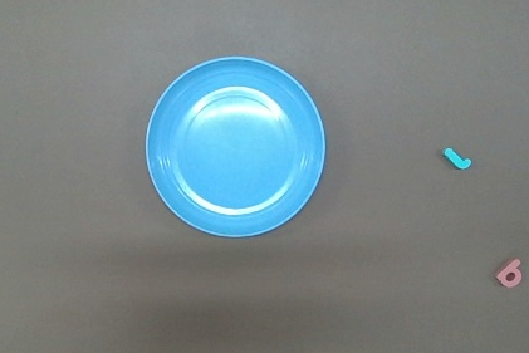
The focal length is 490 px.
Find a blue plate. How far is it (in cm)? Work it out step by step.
Location: (235, 147)
Edge pixels: (145, 147), (326, 147)
Apparent size = 326 - 145 = 181 px
Physical size ≈ 19.8 cm
Depth = focal length · physical size / apparent size = 490 · 19.8 / 181 = 53.6 cm
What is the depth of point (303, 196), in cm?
54.1
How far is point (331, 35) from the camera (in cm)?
53.9
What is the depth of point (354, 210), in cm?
56.5
